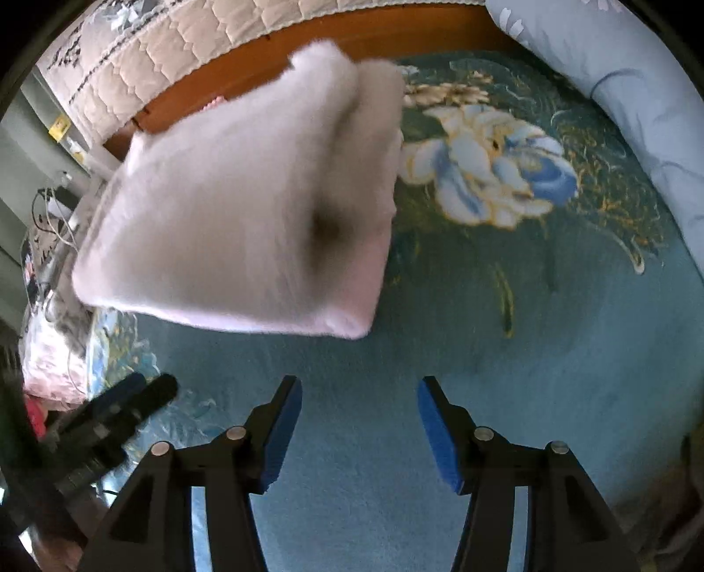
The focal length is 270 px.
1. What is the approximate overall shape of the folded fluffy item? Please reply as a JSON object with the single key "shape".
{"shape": "rectangular"}
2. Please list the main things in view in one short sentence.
The view contains a folded fluffy blanket, a floral bed cover, a padded headboard, a light blue bundle of fabric, some cables, and black gripper fingers with blue pads.
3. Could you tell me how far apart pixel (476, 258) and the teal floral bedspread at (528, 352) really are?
approx 7.5 cm
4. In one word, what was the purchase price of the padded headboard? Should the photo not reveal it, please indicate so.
Unknown
